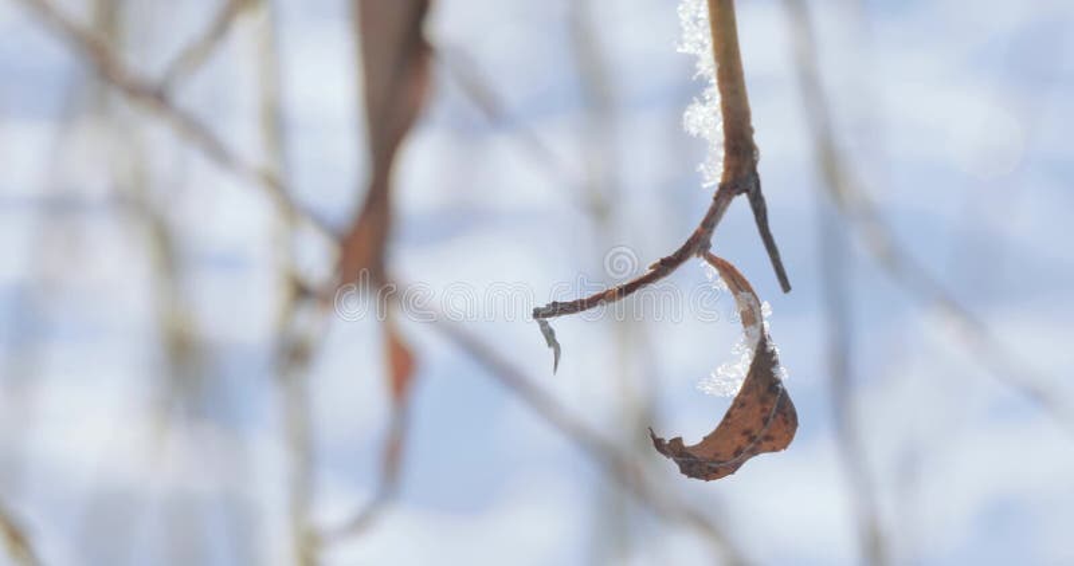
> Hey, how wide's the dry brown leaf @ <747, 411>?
1.6 centimeters
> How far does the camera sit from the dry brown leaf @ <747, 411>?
19.1 centimeters
